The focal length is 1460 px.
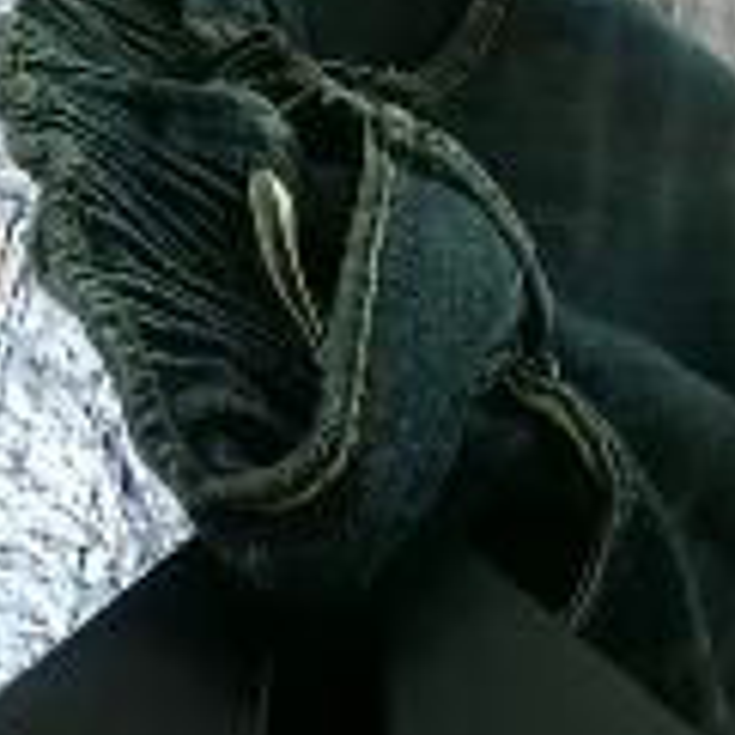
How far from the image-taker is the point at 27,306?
0.348 meters

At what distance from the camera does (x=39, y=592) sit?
33.3 centimetres

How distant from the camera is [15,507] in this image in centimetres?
33.5

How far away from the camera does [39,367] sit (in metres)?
0.346

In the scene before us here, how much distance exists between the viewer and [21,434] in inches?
13.37
